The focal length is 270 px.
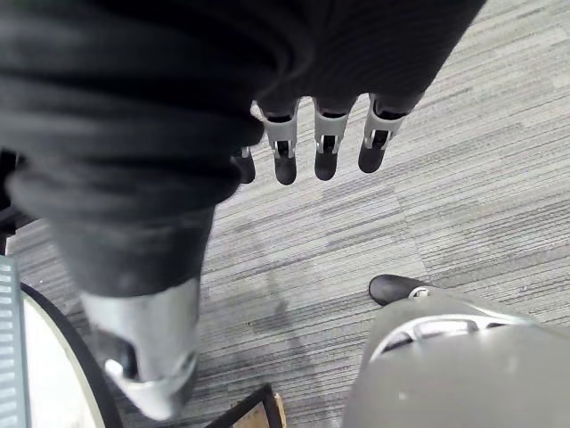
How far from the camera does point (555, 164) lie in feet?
1.709

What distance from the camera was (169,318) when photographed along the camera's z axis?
63 mm

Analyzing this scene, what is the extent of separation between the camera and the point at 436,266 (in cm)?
54.3

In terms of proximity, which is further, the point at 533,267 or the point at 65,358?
the point at 533,267

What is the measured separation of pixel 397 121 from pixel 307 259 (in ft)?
1.680

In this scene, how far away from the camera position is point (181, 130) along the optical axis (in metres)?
0.048

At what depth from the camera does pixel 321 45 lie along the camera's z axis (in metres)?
0.065

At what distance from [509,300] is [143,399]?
635mm

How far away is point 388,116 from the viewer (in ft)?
0.399

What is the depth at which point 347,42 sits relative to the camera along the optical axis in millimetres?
66

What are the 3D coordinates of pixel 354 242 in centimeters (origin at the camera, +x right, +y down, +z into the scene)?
(17.1, 4.1, 60.2)

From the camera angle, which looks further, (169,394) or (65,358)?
(65,358)

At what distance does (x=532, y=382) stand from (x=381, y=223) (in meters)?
0.457

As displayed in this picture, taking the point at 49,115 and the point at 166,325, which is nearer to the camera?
the point at 49,115

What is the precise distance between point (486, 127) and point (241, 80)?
0.713 meters

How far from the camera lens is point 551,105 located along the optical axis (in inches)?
21.49

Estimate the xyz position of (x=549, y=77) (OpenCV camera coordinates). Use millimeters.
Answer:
(579, -313, 556)

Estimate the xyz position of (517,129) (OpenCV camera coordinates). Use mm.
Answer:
(499, -198, 556)

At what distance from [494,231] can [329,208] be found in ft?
1.079

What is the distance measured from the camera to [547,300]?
0.477 meters

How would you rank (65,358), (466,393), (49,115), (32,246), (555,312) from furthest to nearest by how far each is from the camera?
(32,246) → (555,312) → (65,358) → (466,393) → (49,115)

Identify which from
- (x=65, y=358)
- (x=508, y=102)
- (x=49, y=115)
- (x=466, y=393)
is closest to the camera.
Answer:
(x=49, y=115)

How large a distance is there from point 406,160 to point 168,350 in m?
0.651
